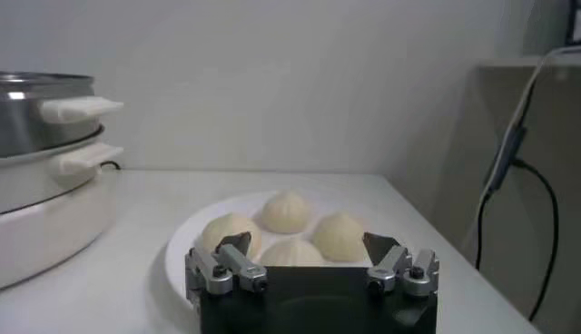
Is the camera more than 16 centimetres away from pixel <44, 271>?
yep

